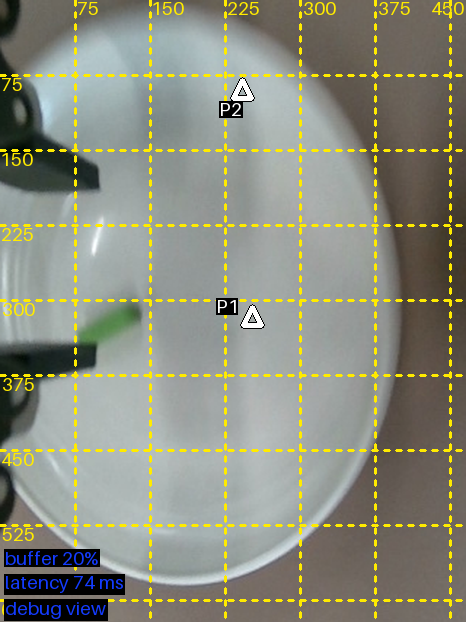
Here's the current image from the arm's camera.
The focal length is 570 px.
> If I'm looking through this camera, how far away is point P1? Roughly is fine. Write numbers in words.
twenty centimetres
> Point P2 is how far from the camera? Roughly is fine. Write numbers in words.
nineteen centimetres
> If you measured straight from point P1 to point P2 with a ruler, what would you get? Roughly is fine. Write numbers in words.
eight centimetres
